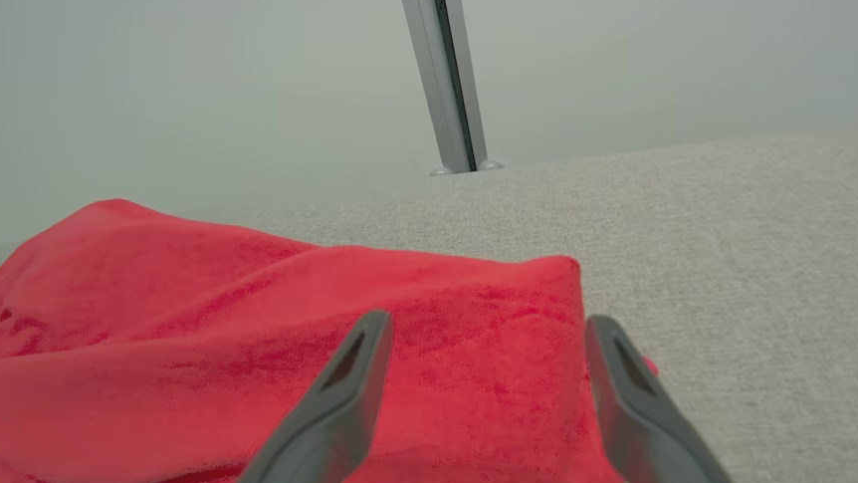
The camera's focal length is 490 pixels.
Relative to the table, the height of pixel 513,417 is 3.4 cm.
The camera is 15.5 cm above the table.
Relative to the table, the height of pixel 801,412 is 0.0 cm.
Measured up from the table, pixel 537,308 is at 4.6 cm.
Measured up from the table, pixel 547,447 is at 3.0 cm.
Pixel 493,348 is 4.1 cm above the table.
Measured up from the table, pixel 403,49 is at 2.5 cm.
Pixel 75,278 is 3.1 cm above the table.
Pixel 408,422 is 3.5 cm above the table.
